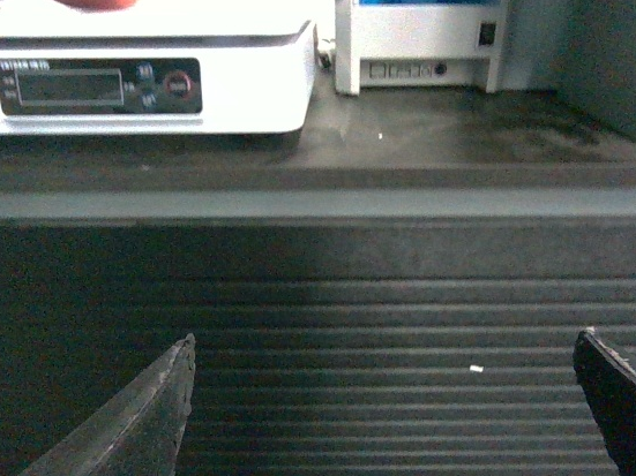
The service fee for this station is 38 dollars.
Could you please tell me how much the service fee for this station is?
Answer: The service fee is 38 dollars.
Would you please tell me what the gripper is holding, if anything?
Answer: Nothing; it looks empty.
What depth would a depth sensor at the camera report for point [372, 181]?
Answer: 0.315 m
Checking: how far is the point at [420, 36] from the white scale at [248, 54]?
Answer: 0.220 m
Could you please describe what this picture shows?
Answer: A gripper's two dark fingertips reach over a dark ridged surface, with a white device that has a dark control panel and part of a white-and-blue object behind it.
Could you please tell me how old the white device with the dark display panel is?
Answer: Can't tell from the photo.
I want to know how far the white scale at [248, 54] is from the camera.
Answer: 0.298 m
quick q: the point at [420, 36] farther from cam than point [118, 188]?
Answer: yep
